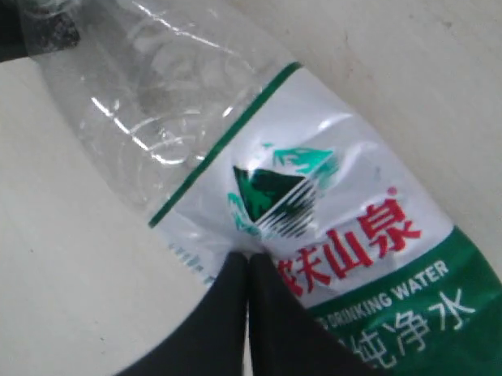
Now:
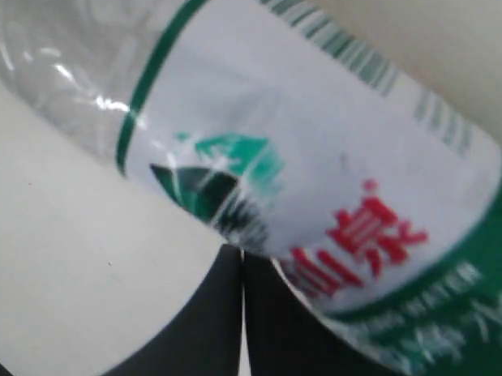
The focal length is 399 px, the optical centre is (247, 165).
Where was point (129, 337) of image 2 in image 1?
out of view
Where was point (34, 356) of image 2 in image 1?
out of view
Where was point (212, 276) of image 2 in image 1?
on the gripper
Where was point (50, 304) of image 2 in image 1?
out of view
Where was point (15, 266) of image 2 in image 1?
out of view
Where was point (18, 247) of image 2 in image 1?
out of view
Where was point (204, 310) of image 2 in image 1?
on the gripper
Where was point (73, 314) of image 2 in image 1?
out of view
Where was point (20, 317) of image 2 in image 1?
out of view
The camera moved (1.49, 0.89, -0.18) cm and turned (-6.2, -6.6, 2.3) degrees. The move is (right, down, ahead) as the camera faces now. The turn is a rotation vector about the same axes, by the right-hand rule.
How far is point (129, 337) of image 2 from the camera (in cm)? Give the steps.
Match in image 1: out of view, so can't triangulate
Depth ~ 19.2 cm
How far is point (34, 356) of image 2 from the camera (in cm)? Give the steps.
Match in image 1: out of view, so can't triangulate
Depth ~ 23.2 cm
